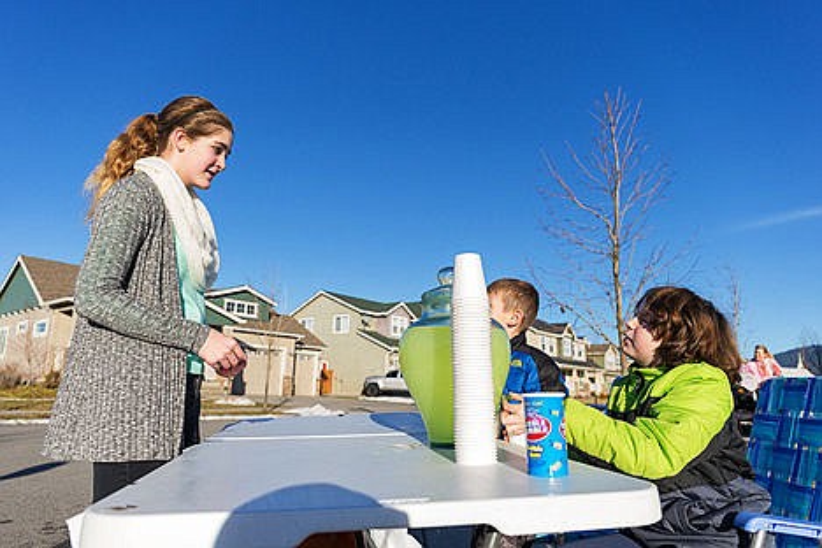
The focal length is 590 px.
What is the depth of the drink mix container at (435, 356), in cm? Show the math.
Endpoints: (451, 266), (451, 448)
True size ≈ 40.1 cm
Apparent size = 448 - 266 = 182 px
Depth = focal length × true size / apparent size = 590 × 40.1 / 182 = 130.0 cm
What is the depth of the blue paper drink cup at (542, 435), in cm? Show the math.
Endpoints: (544, 392), (547, 478)
True size ≈ 14.1 cm
Apparent size = √((547 - 544)² + (478 - 392)²) = 86 px
Depth = focal length × true size / apparent size = 590 × 14.1 / 86 = 96.7 cm
